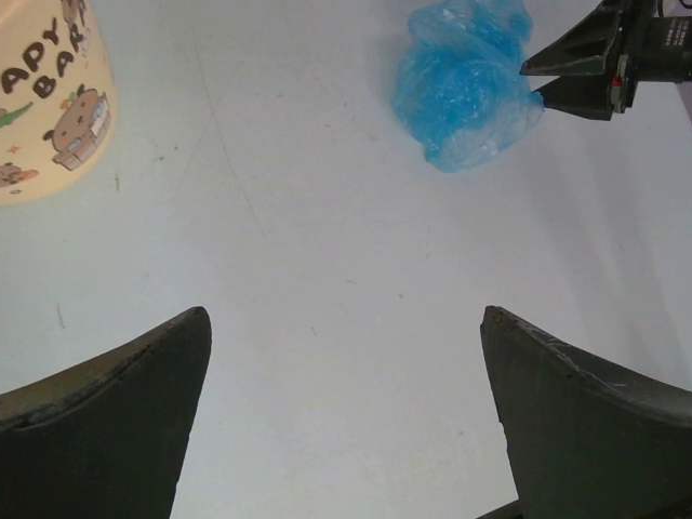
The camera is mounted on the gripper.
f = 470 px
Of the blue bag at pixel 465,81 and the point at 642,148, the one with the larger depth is the point at 642,148.
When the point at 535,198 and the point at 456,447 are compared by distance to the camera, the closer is the point at 456,447.
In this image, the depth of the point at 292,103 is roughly 0.534 m.
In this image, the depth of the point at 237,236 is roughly 0.488 m.
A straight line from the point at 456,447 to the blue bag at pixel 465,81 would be 0.397 m long.
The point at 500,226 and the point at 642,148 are 0.271 m apart.
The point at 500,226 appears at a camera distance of 0.566 m.
